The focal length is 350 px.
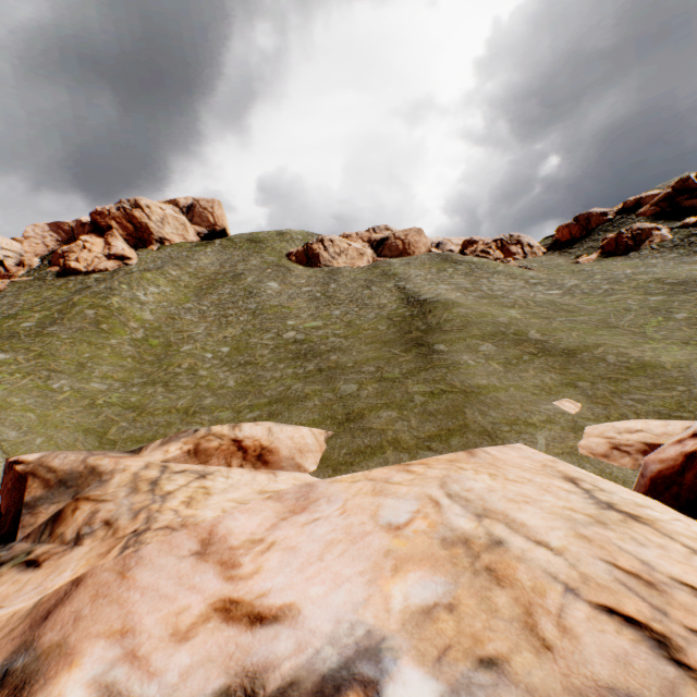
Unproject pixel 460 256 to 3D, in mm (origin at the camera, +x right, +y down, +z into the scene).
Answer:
(15936, -13137, 49750)

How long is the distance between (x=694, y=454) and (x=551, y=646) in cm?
645

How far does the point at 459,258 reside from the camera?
48.3 meters

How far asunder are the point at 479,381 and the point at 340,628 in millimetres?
16223

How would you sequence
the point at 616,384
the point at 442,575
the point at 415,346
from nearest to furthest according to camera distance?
the point at 442,575, the point at 616,384, the point at 415,346

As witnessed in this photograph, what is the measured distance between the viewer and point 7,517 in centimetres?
1116

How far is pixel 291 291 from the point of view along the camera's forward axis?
149ft

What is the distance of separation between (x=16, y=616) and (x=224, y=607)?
1.82 meters

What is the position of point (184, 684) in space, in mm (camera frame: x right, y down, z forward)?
(-974, 1996, 2070)

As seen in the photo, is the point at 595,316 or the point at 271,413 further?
the point at 595,316

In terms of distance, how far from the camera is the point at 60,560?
786cm

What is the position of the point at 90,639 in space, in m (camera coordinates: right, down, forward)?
(-1.71, 1.94, 2.32)

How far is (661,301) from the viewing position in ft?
81.3

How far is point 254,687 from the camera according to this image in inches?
79.1

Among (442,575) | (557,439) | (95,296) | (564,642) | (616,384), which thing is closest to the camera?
(564,642)

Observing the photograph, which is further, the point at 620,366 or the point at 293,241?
the point at 293,241

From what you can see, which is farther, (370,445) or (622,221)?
(622,221)

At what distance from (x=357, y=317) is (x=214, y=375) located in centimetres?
1380

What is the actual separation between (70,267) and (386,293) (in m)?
56.8

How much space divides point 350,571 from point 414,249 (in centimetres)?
5820

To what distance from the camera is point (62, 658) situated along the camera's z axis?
2.24 meters

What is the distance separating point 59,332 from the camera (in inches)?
1137

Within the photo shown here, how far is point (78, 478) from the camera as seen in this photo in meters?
11.2
